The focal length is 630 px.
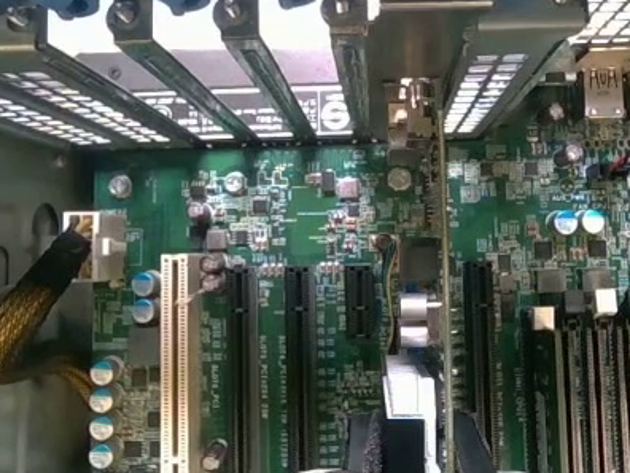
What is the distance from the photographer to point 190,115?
7.42 inches

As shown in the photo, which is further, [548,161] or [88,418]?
[88,418]

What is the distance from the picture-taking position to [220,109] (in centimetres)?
18.0

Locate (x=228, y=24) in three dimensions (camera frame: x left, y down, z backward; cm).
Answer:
(1.6, -4.0, -11.6)

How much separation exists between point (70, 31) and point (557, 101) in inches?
6.16

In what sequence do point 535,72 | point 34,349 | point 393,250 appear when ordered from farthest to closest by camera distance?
point 393,250
point 34,349
point 535,72

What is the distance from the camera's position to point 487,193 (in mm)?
216

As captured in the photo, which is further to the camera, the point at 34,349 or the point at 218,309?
the point at 218,309

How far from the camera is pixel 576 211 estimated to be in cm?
21.2

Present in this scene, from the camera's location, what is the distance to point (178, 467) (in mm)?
212

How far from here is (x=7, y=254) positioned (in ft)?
0.640

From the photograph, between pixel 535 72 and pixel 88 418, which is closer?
pixel 535 72

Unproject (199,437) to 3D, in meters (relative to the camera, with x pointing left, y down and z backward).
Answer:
(0.039, 0.068, -0.220)

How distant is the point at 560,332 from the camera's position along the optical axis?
19.8 cm

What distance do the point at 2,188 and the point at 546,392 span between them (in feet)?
0.603

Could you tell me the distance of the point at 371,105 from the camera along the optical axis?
0.167 m

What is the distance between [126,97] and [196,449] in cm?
11.9

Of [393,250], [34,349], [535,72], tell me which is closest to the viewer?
[535,72]

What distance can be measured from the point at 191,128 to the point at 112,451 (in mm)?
113

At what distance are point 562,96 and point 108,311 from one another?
175 mm

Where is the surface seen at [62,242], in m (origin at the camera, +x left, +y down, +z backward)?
(0.070, 0.002, -0.181)

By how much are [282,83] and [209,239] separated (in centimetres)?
8.8

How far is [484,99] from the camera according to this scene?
0.161m
